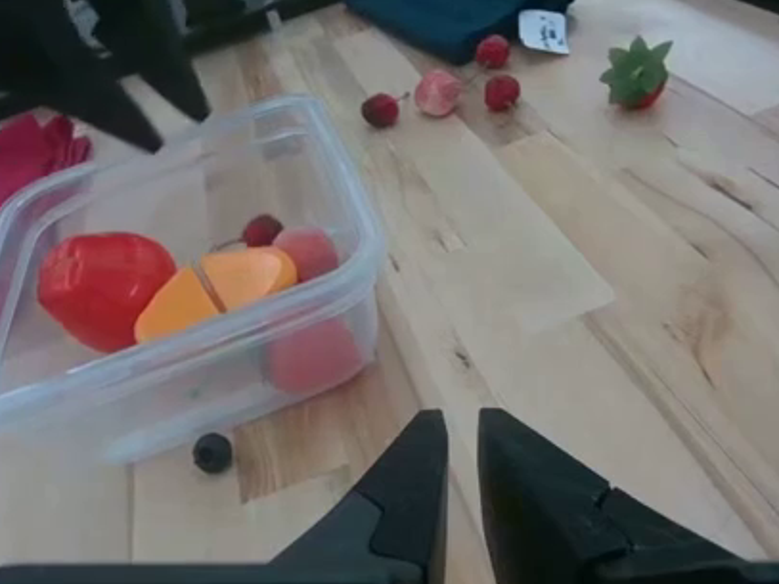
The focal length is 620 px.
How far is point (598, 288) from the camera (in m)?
0.276
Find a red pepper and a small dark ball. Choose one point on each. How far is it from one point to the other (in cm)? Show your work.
Red pepper: at (104, 272), depth ≈ 27.8 cm
Small dark ball: at (211, 452), depth ≈ 24.7 cm
Offset in the image plane ≈ 9.4 cm
Depth offset = 27.8 − 24.7 = 3.1 cm
Straight-line distance = √(offset in the image plane² + depth offset²) = √(9.4² + 3.1²) = 9.9 cm
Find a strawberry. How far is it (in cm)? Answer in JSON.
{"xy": [504, 85], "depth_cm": 40.1}
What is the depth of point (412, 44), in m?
0.518
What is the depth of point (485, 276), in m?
0.298
